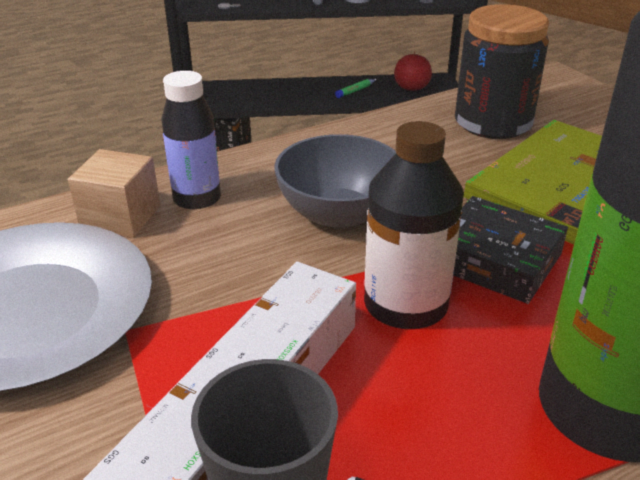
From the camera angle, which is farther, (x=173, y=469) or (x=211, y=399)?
(x=173, y=469)

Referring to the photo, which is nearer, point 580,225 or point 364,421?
point 580,225

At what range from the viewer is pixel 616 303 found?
14.26 inches

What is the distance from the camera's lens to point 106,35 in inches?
123.34

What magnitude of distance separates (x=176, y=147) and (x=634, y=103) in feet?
1.231

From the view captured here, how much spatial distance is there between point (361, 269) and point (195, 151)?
168mm

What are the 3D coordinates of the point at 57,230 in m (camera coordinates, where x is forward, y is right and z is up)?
(0.575, -0.207, 0.007)

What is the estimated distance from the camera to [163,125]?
1.939 feet

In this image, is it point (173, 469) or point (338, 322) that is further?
point (338, 322)

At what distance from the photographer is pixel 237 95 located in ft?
5.349

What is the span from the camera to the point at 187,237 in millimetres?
595

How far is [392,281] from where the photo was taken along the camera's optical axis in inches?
18.97

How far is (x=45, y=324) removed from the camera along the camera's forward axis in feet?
1.647

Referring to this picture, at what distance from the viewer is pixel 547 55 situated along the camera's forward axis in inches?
115.76

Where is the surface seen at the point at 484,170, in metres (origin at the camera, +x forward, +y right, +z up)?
(0.644, 0.145, 0.061)

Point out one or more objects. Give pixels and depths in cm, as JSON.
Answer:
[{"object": "jar", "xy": [501, 70], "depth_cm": 68.0}, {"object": "bottle", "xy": [190, 142], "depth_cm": 59.0}]

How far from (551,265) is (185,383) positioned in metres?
0.293

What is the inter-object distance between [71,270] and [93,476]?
0.740 feet
